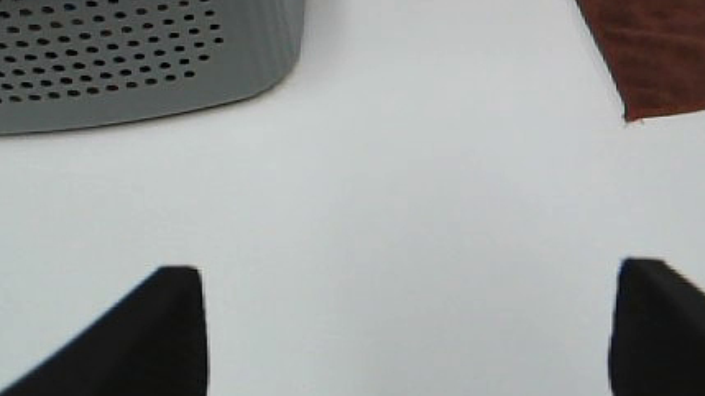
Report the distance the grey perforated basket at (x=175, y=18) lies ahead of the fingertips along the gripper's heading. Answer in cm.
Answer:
29.7
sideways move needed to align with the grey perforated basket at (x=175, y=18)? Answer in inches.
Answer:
4.4 to the left
